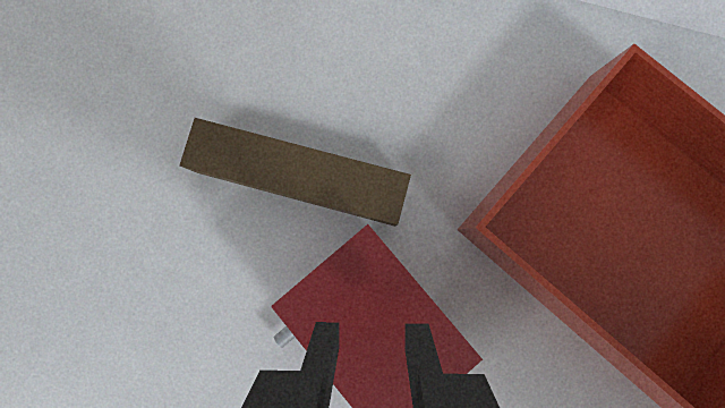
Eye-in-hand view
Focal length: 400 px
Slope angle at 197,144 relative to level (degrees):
0
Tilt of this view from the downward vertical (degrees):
5
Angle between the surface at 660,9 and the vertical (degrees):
0
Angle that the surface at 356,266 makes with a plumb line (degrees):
90
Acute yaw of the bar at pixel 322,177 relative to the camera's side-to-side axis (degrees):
15
